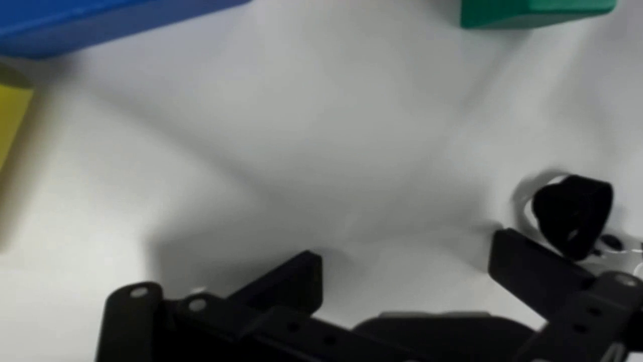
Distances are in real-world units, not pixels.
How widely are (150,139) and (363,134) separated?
67mm

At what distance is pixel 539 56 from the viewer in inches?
5.14

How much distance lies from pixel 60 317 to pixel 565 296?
0.487 feet

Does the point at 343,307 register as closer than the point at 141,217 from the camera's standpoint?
No

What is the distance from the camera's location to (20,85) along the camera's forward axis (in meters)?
0.09

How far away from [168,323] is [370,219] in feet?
0.24

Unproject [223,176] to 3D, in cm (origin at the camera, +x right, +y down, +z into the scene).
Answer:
(-3.2, -0.2, 11.8)

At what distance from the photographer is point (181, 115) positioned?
11.1 cm

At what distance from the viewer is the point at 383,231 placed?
5.33 inches

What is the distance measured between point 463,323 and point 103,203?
4.26 inches

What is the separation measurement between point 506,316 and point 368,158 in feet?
0.32

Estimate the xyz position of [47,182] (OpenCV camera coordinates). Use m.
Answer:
(-0.080, 0.000, 0.107)

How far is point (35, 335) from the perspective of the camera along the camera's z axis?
0.12 metres

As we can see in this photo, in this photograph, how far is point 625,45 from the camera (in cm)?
13.7

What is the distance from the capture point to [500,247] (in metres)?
0.15

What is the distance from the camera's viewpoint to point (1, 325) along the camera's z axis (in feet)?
0.38

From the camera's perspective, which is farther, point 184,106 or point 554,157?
point 554,157

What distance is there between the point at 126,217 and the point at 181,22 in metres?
0.06

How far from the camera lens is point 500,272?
15.1 cm

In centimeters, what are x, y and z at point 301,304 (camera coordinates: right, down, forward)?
(-0.5, 3.0, 9.1)
